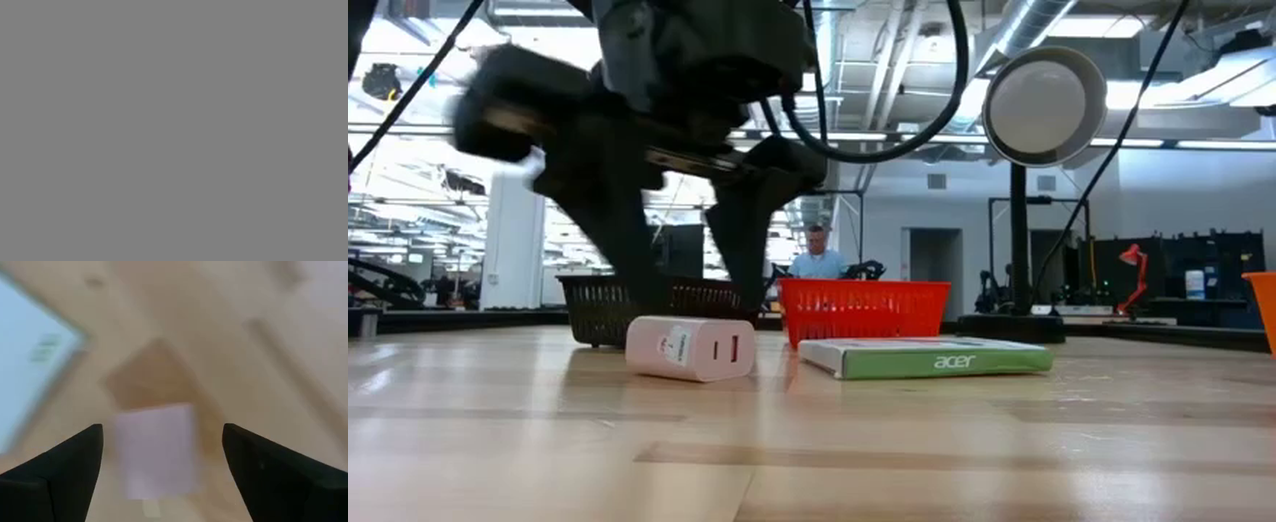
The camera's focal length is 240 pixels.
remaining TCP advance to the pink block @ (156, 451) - 0.026 m
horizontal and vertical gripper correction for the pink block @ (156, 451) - Left by 0.002 m; down by 0.026 m
